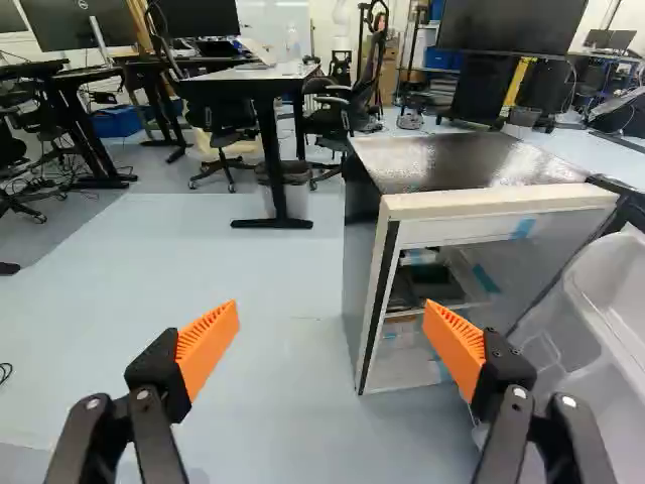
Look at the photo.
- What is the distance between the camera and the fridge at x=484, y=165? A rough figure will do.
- About 20 inches
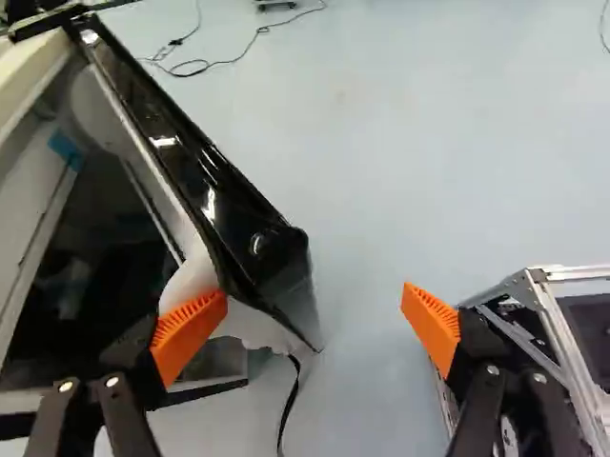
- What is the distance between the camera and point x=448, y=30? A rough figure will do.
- About 77 inches
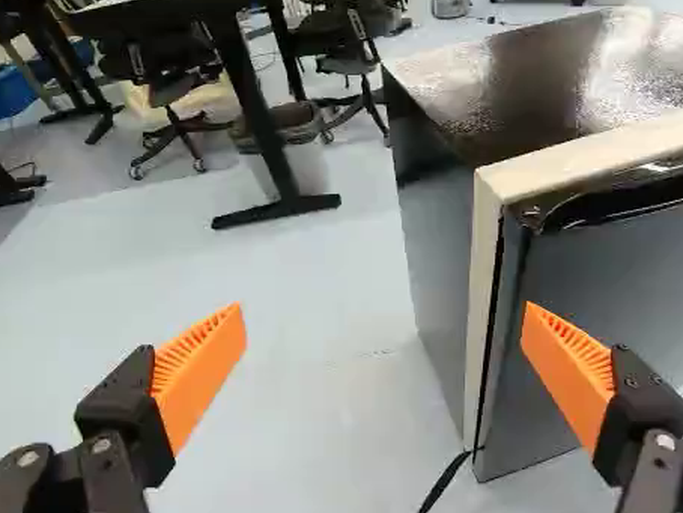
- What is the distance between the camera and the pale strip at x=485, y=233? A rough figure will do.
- About 13 inches
